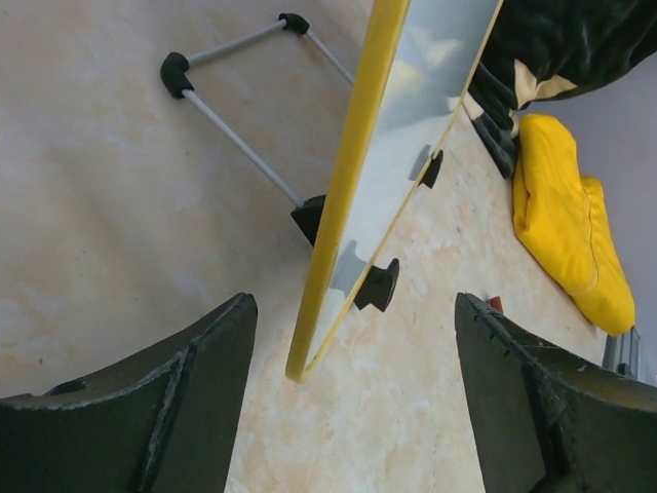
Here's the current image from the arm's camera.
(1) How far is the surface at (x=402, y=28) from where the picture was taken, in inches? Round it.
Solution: 3
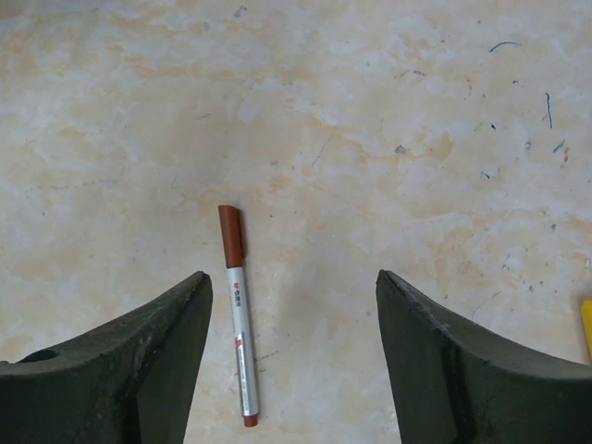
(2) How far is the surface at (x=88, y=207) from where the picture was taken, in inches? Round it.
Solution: 11
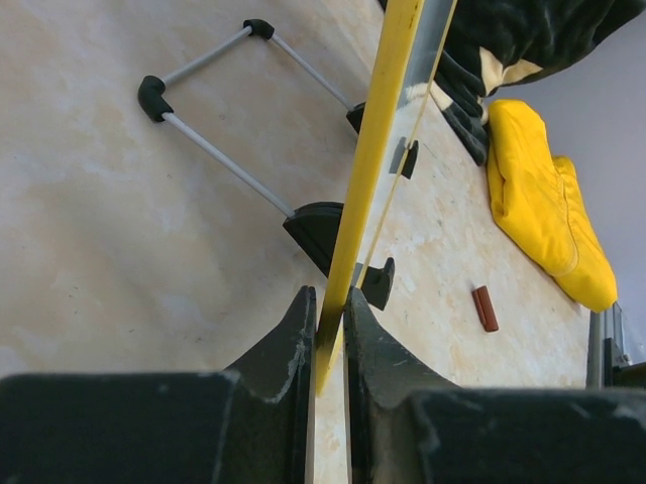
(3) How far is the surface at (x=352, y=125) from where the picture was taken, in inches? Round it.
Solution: 14
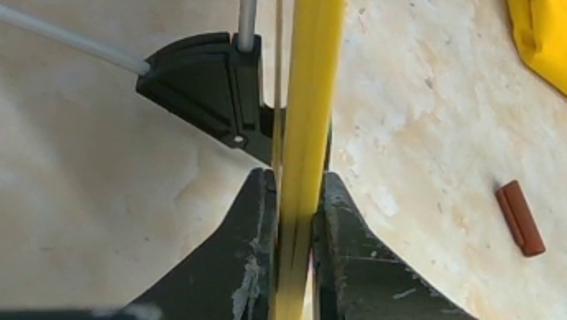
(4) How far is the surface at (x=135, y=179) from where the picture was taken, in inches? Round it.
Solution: 9
